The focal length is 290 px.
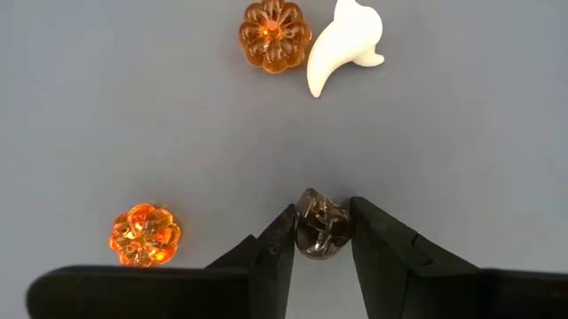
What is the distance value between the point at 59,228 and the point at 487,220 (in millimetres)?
166

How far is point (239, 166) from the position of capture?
107mm

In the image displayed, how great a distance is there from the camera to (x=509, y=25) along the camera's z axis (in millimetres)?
99

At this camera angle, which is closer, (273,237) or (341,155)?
(273,237)

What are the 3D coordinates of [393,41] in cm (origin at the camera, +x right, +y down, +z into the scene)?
(3.7, -4.3, 10.0)

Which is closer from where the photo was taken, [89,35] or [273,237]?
[273,237]

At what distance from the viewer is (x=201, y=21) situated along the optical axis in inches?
3.90

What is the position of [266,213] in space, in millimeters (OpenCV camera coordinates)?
(-8, 19, 109)

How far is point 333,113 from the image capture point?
104 millimetres

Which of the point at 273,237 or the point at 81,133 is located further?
the point at 81,133

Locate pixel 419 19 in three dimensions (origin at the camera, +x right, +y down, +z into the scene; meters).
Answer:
(0.046, -0.050, 0.099)

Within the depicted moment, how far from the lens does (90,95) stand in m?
0.103

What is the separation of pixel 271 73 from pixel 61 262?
0.362 ft

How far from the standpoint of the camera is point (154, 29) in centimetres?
9.9

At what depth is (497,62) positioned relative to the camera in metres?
0.101

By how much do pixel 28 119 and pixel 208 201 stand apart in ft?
0.235

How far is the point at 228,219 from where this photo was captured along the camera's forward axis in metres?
0.110

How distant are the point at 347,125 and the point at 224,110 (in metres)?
0.045

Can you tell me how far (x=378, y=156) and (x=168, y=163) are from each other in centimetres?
7.8

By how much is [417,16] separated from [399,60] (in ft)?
0.052

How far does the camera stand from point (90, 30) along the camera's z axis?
0.099 metres
